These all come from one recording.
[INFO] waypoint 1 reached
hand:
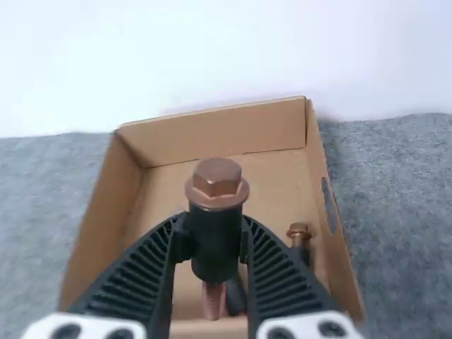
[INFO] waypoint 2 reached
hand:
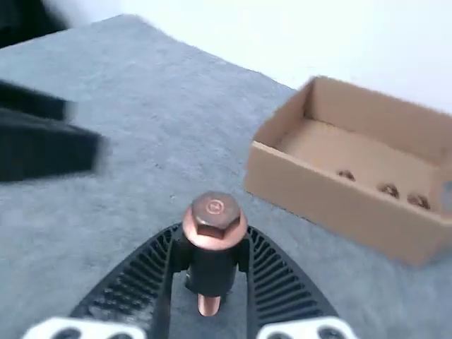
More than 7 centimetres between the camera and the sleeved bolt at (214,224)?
yes

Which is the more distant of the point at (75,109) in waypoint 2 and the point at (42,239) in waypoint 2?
the point at (75,109) in waypoint 2

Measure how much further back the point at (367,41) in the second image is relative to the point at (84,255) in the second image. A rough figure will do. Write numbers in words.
sixteen centimetres

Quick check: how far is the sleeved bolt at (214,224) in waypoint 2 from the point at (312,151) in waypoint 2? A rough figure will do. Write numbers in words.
thirty-two centimetres

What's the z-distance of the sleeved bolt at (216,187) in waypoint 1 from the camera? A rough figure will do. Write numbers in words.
ten centimetres

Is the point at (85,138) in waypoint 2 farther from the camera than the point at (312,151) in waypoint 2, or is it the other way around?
the point at (312,151) in waypoint 2

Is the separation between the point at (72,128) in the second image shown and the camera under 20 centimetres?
yes

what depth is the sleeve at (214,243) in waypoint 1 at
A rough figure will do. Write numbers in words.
twelve centimetres

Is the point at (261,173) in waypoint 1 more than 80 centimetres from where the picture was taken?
no

